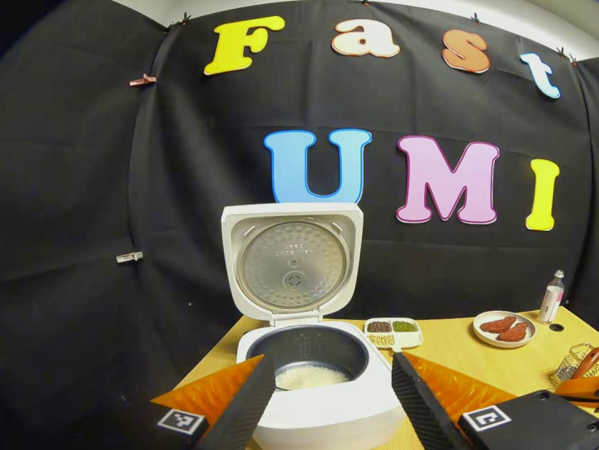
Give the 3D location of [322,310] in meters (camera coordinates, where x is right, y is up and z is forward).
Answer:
(0.042, -0.188, 0.490)

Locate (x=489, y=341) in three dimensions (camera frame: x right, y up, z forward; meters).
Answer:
(0.491, -0.344, 0.499)

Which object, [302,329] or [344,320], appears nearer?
[302,329]

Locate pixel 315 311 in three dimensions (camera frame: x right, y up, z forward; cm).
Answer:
(2.9, -19.0, 49.0)

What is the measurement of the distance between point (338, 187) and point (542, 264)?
0.82 metres

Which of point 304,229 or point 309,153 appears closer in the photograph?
point 304,229

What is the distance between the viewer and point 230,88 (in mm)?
761

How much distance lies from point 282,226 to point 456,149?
61.8 centimetres

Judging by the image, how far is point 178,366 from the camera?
894 mm

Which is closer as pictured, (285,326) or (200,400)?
(200,400)

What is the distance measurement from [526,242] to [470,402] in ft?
3.01

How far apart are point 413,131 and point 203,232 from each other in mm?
757

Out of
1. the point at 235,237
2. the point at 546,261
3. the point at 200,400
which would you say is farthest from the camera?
the point at 546,261

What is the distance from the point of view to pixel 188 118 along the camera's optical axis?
2.608 ft

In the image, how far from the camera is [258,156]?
78.4 cm

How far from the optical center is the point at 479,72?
0.60 metres

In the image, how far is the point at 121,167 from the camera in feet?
2.53

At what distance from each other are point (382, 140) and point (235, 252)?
22.14 inches

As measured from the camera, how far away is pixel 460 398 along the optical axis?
7.2 centimetres

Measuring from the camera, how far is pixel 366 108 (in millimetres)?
714

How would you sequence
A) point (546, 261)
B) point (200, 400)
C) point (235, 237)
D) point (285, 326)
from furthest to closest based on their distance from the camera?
point (546, 261), point (285, 326), point (235, 237), point (200, 400)

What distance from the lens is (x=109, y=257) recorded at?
731mm

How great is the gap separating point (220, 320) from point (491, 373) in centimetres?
87.3
